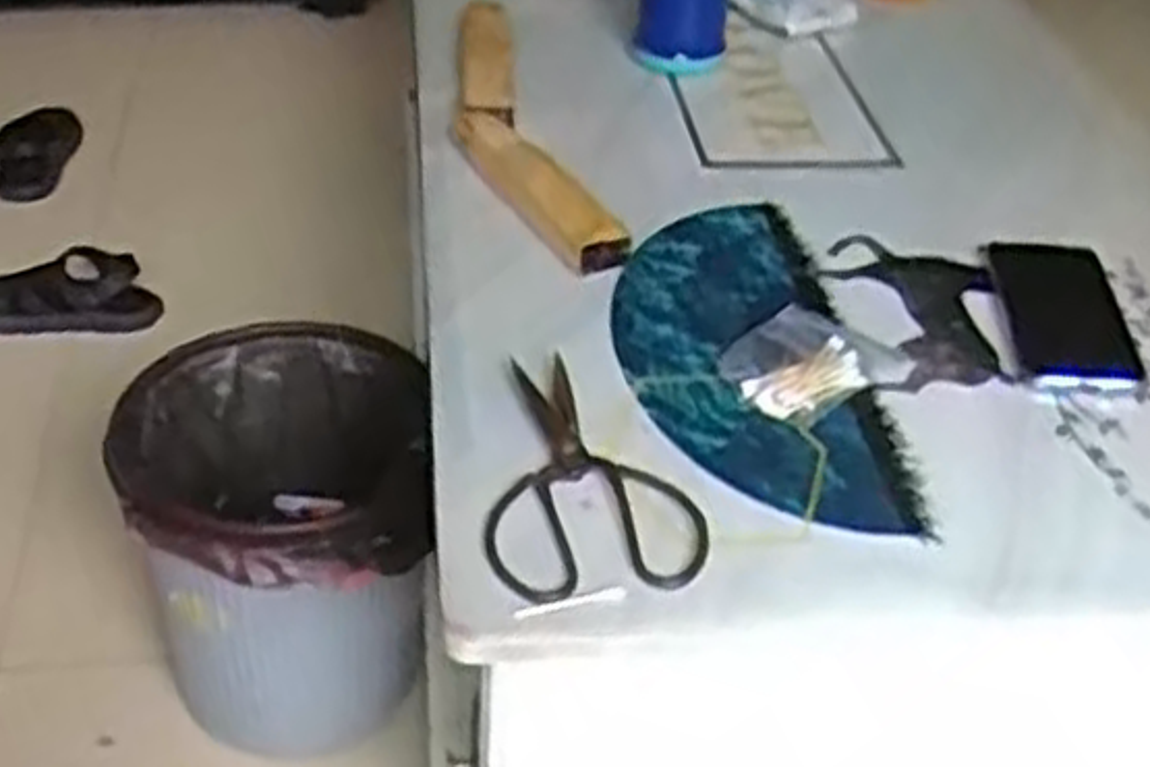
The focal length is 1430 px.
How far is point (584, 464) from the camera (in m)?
0.791
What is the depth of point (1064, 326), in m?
0.940
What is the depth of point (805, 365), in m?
0.882
